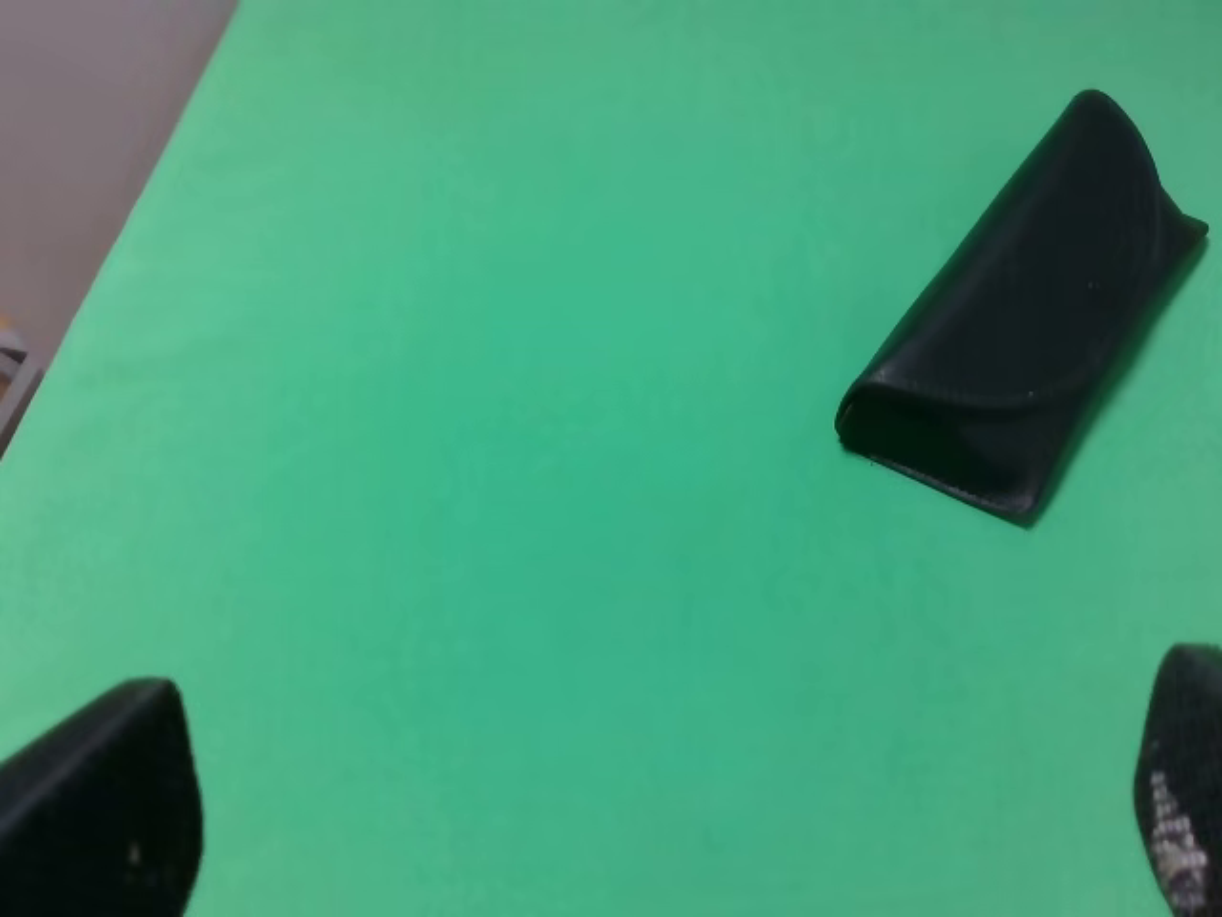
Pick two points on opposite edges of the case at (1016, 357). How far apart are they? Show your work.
Real size ~ 14.9 cm
Edge pixels: (922, 483), (1156, 171)
Apparent size = sqrt((1156 - 922)**2 + (483 - 171)**2) = 390 px
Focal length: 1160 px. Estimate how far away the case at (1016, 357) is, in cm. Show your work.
Distance from the camera = focal length * real size / apparent size = 1160 * 14.9 / 390 = 44.3 cm
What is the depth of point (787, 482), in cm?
41.8
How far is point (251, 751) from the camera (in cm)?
36.8
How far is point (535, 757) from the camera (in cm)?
36.4
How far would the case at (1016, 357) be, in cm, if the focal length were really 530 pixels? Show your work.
Distance from the camera = focal length * real size / apparent size = 530 * 14.9 / 390 = 20.2 cm
